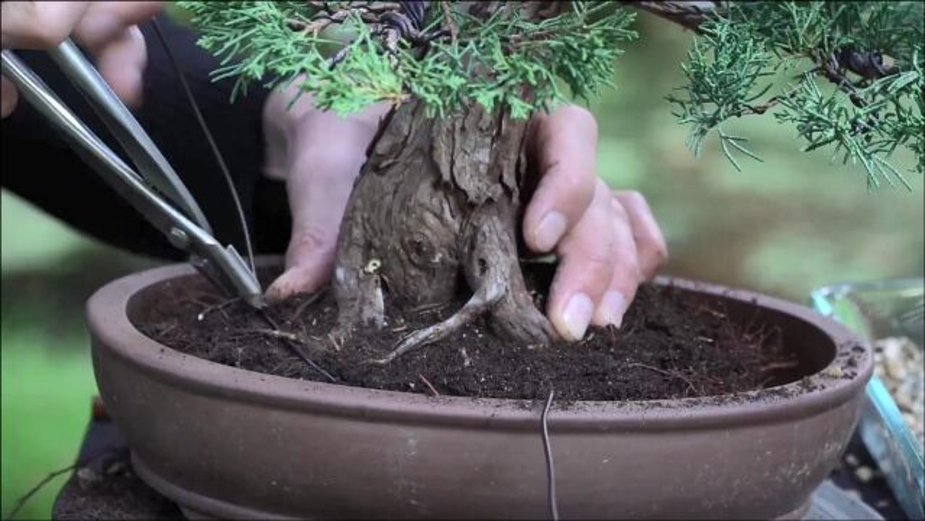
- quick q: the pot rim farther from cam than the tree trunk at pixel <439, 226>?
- nope
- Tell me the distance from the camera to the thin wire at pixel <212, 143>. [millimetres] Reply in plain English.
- Estimated at 657 mm.
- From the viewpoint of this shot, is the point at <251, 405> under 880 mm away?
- yep
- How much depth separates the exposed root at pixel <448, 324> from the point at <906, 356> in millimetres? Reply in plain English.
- My estimate is 278 mm.
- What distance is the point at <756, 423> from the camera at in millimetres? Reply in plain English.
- 546 mm, roughly.
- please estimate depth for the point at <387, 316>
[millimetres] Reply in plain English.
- Approximately 619 mm.
